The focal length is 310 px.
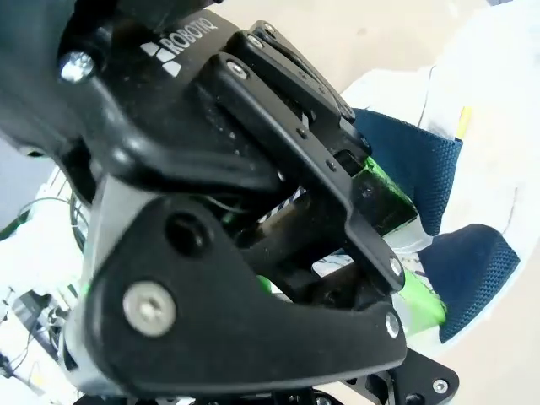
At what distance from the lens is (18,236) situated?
18.39 inches

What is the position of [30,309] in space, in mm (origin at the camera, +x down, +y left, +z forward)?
(273, 651, 610)

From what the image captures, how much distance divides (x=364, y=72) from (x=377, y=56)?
28mm

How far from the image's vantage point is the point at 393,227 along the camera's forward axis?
13.2 cm

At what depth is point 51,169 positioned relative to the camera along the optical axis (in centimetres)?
57.9

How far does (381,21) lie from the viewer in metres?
0.308

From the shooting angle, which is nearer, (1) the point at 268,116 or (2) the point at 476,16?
(1) the point at 268,116

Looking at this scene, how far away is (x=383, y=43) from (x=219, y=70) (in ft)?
1.088

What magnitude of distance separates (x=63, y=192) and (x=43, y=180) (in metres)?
0.092

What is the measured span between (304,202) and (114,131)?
0.052 m

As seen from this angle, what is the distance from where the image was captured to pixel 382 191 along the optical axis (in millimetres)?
126

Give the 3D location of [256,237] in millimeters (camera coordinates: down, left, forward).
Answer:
(8, 4, 90)

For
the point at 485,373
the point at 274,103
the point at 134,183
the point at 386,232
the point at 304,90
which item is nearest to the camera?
the point at 134,183

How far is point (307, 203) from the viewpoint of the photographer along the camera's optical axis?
82 millimetres

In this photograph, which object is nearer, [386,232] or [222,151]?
[222,151]

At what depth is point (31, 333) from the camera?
649 mm

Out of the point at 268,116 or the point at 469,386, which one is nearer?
the point at 268,116

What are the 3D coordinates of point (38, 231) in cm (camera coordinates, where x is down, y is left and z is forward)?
(4.8, 49.1, 51.1)

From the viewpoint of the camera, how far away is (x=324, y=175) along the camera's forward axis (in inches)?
2.97

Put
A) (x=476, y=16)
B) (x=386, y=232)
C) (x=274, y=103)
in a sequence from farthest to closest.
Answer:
(x=476, y=16), (x=386, y=232), (x=274, y=103)

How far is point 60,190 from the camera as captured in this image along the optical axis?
568 millimetres

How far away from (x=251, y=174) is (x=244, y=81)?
0.079 ft
